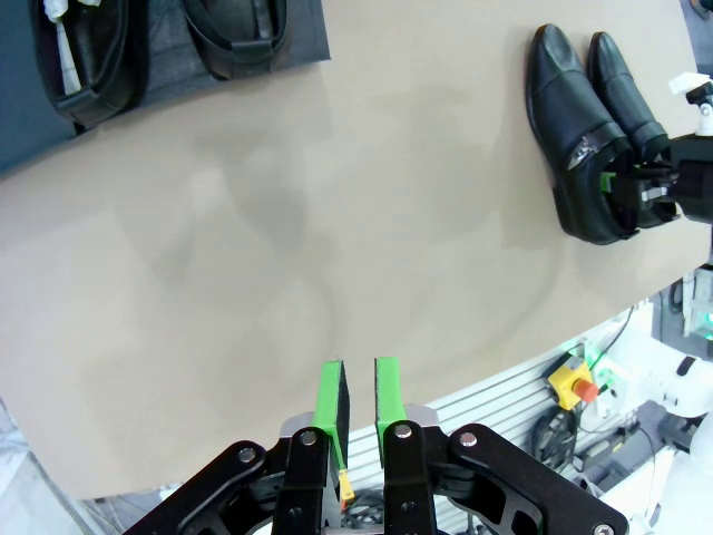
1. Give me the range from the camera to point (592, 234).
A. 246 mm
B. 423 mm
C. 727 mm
B. 423 mm
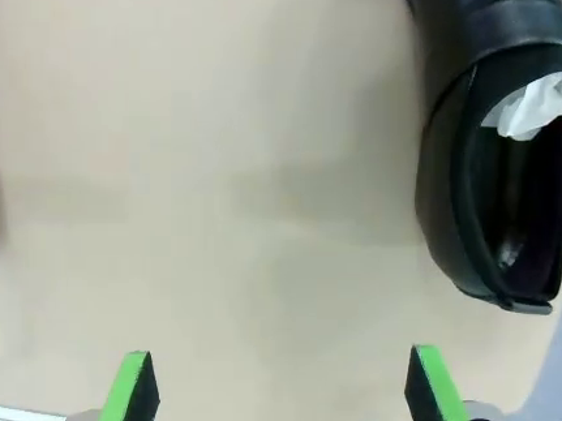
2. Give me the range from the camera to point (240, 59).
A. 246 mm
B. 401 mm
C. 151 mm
A. 246 mm
